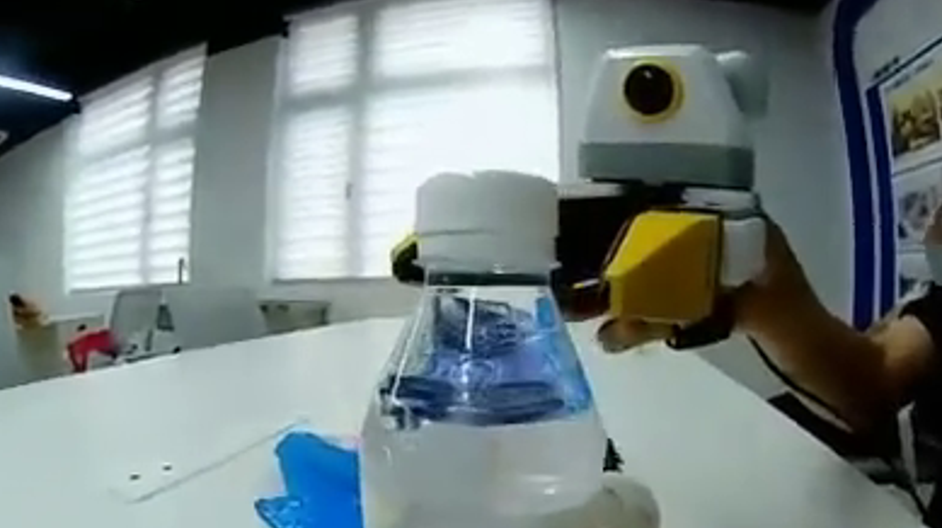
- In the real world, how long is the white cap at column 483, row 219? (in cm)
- 2.9 centimeters
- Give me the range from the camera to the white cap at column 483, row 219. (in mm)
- 103 millimeters
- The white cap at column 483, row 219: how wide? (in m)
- 0.019 meters
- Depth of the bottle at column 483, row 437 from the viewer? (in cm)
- 9.3 centimeters
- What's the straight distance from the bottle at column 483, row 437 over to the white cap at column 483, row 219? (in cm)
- 4.3 centimeters
